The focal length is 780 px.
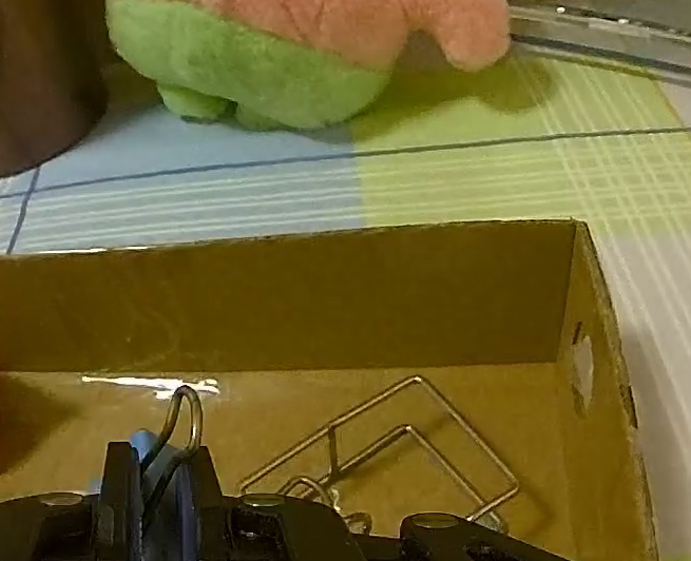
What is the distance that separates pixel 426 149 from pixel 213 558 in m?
0.307

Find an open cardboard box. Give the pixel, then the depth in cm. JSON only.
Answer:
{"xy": [595, 305], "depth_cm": 21.3}

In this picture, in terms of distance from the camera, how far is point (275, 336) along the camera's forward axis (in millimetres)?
271

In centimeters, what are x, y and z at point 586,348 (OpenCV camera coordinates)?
(7.2, 2.0, 22.7)

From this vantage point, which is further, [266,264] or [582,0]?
[582,0]

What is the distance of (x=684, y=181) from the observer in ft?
1.119

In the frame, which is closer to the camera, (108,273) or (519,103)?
(108,273)

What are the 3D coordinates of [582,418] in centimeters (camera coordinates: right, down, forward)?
(7.3, 4.0, 22.8)

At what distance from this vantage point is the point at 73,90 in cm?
40.2

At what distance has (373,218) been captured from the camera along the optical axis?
34.5 centimetres

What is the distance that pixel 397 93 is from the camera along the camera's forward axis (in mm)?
406

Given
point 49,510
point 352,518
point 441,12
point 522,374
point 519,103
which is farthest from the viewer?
point 519,103

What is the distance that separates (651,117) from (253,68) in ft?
0.660

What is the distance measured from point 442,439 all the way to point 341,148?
0.564 feet

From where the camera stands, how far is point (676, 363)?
0.271m

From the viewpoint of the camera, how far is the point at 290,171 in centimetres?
37.5

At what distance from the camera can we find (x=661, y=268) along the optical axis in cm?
30.5

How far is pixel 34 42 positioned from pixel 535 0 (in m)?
0.272

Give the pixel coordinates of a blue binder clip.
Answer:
(146, 453)
